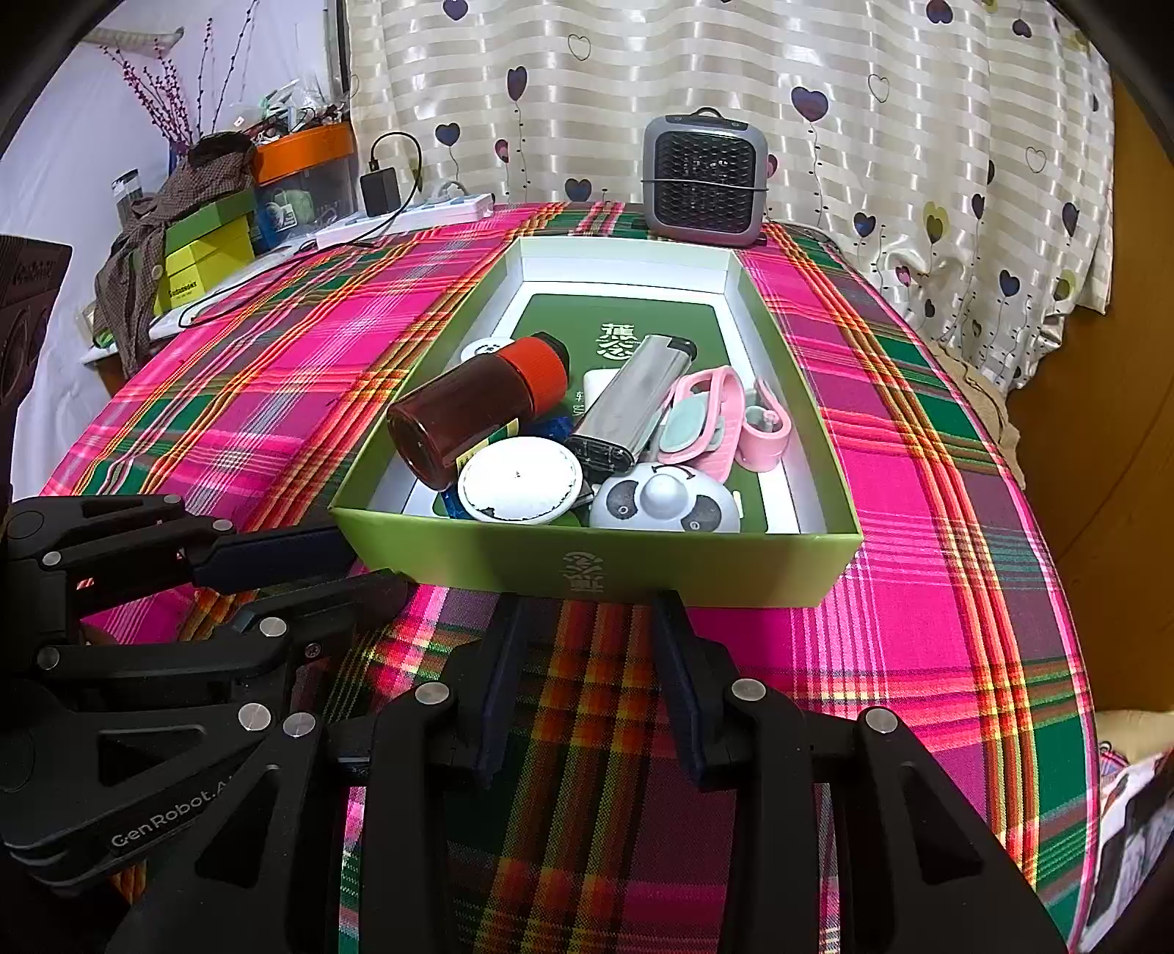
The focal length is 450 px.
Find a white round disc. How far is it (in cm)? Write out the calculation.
Location: (519, 478)
Opposite edges: (458, 480), (582, 480)
Size in pixels = 582 - 458 = 124 px
True size ≈ 3.4 cm
Depth = focal length * true size / size in pixels = 450 * 3.4 / 124 = 12.3 cm
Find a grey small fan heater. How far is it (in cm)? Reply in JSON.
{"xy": [703, 164], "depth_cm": 32.1}
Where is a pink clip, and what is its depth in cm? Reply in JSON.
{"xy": [760, 448], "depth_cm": 15.4}
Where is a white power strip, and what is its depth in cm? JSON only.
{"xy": [467, 207], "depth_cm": 46.4}
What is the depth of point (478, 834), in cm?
8.6
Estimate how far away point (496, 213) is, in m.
0.498
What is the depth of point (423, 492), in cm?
16.3
